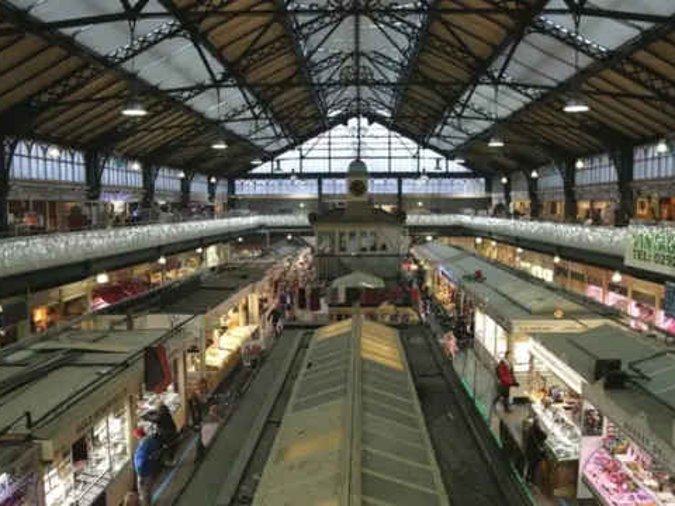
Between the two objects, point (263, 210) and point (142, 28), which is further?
point (263, 210)

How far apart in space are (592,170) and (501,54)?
47.1ft

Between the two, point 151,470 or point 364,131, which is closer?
point 151,470

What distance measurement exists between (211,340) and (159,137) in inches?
892

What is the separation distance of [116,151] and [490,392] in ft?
85.3

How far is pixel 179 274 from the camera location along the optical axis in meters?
32.1

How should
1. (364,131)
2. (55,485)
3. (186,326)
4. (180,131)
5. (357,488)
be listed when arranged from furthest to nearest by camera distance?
(364,131) > (180,131) > (186,326) > (55,485) > (357,488)

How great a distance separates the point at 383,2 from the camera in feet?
82.3

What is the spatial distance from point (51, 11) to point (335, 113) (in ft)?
115

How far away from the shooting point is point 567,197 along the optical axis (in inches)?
1492

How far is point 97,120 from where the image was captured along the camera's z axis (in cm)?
2782

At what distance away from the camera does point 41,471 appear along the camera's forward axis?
6.52m

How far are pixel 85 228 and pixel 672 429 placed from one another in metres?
18.6

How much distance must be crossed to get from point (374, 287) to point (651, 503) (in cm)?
839

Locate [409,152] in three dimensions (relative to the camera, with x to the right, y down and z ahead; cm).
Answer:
(619, -857, 5387)

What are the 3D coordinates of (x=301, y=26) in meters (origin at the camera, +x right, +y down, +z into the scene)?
(-1.38, -8.80, 24.58)

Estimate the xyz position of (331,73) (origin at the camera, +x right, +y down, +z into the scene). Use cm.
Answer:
(-37, -1076, 3802)

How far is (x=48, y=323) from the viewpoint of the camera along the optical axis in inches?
740

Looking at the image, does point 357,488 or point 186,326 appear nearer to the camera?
point 357,488

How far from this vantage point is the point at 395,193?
54.6 metres

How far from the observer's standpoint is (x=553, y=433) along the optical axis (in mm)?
9980

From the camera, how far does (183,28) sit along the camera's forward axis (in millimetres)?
18731

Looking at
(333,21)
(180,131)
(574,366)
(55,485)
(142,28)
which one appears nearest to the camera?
(55,485)
